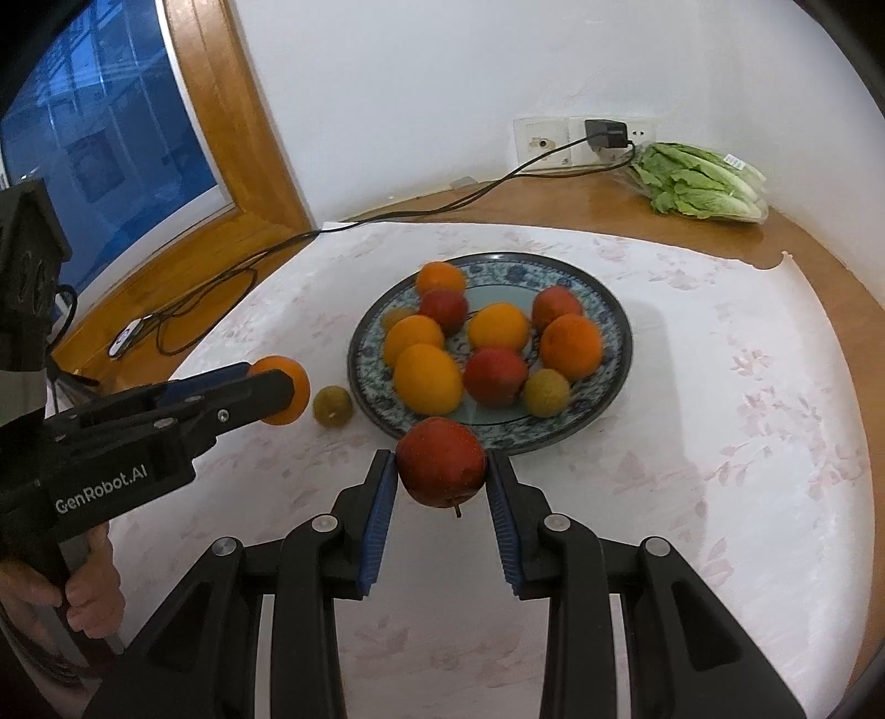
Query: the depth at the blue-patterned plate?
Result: The camera is 252 mm from the blue-patterned plate.
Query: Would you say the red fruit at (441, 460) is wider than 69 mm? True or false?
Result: False.
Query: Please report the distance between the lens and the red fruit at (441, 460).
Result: The camera is 106 mm from the red fruit at (441, 460).
